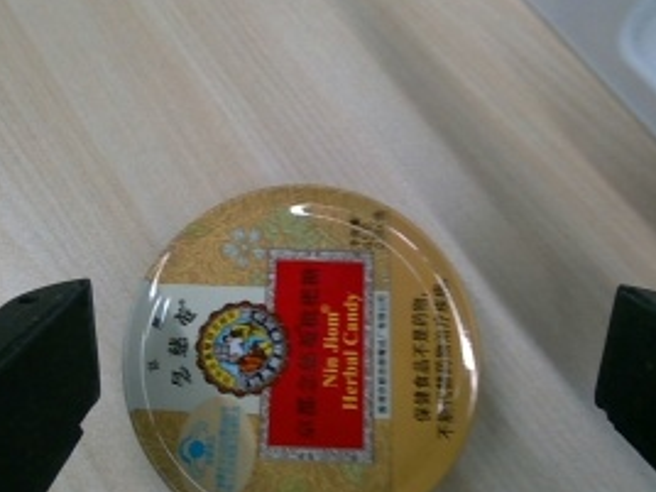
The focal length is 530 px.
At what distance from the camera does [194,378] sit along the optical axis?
0.328ft

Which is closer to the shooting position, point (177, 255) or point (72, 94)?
point (177, 255)

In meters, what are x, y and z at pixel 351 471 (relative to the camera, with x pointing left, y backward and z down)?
(-0.004, -0.097, 0.041)

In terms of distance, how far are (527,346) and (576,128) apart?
0.061 meters

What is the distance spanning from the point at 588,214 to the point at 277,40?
9.5 cm

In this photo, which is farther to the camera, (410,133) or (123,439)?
(410,133)

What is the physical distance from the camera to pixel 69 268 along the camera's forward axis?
0.425ft

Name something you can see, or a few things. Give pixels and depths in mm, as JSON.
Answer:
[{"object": "round gold candy tin", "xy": [302, 361], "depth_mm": 102}]

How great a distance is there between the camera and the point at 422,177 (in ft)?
0.461

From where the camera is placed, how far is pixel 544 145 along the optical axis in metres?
0.145

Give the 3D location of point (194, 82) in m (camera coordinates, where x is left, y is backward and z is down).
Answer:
(0.037, -0.146, -0.045)

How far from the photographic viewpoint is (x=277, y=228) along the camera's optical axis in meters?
0.110

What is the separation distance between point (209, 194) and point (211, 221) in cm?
2.9

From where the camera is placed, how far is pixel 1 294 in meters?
0.127

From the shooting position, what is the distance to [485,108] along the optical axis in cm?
14.7

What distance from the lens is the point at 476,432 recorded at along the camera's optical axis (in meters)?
0.123

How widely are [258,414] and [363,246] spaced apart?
39mm

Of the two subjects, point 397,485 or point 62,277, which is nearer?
point 397,485
